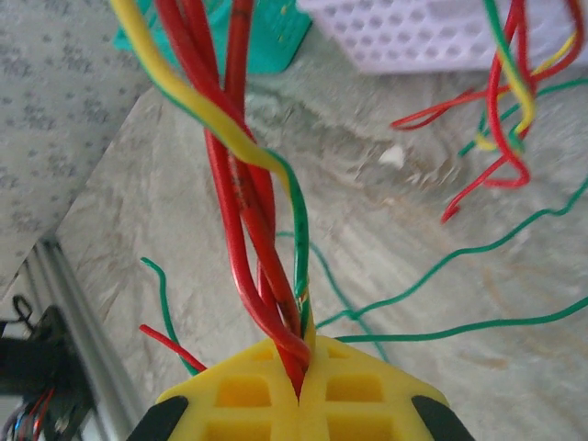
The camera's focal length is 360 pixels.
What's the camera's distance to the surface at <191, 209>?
39.6 centimeters
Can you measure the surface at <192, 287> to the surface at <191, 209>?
9.3 centimeters
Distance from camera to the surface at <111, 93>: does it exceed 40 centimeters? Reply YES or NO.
YES
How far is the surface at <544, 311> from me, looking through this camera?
18.0 centimeters
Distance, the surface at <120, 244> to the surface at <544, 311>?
44.9 centimeters
